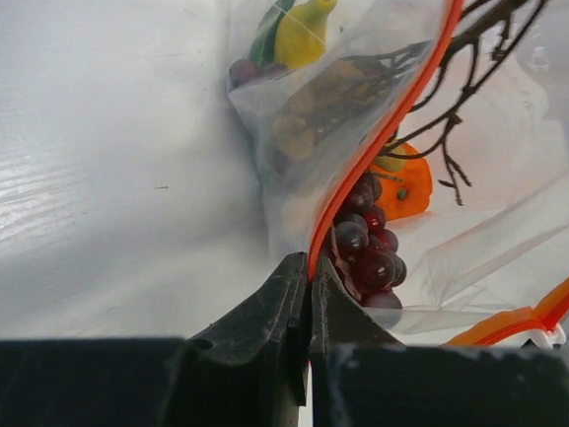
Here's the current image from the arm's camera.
<question>Depth estimate for point (144,60), please. (Unit: cm) Tell me briefly.</question>
<answer>Point (144,60) sits about 27.7 centimeters away.</answer>
<question>Depth estimate for point (36,375), please. (Unit: cm) Tell me briefly.</question>
<answer>Point (36,375) sits about 3.4 centimeters away.</answer>
<question>Depth estimate for point (166,297), please. (Unit: cm) Tell me briefly.</question>
<answer>Point (166,297) sits about 27.3 centimeters away.</answer>
<question>Depth estimate for point (166,177), please. (Unit: cm) Tell me briefly.</question>
<answer>Point (166,177) sits about 27.9 centimeters away.</answer>
